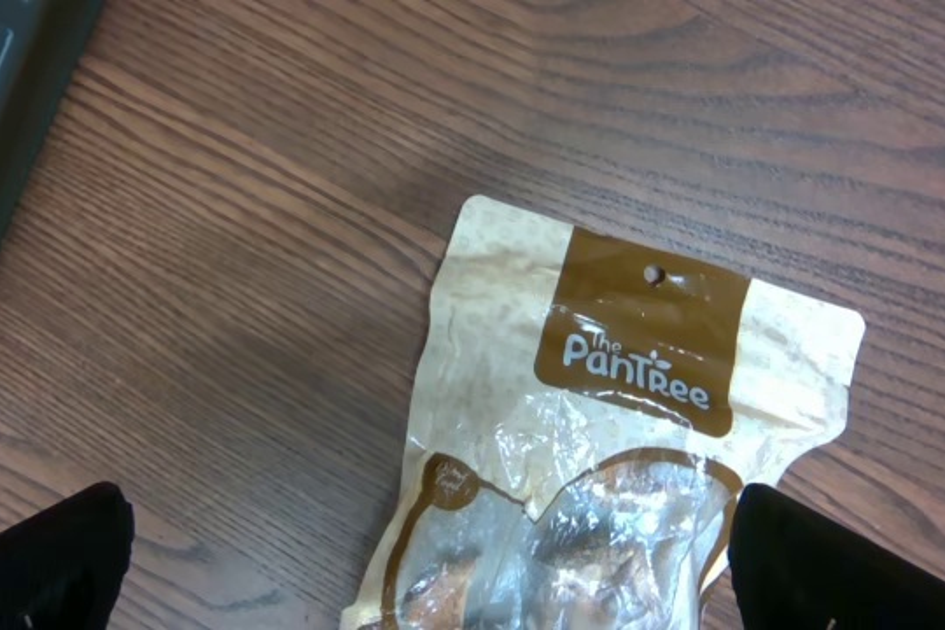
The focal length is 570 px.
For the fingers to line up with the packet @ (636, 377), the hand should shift eight centimetres right.
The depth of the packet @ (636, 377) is twenty centimetres.
